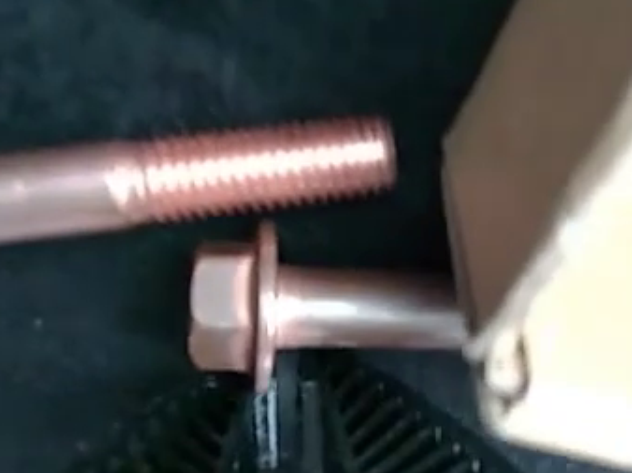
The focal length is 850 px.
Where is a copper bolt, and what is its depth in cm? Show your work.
Position in the image: (257, 307)
Edges: (192, 322), (409, 274)
Apparent span = √((409 - 192)² + (322 - 274)²) = 222 px
Real span ≈ 2.9 cm
Distance = focal length · real span / apparent span = 850 · 2.9 / 222 = 11.1 cm
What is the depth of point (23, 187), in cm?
10.1
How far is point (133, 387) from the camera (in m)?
0.125
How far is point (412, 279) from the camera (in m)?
0.112
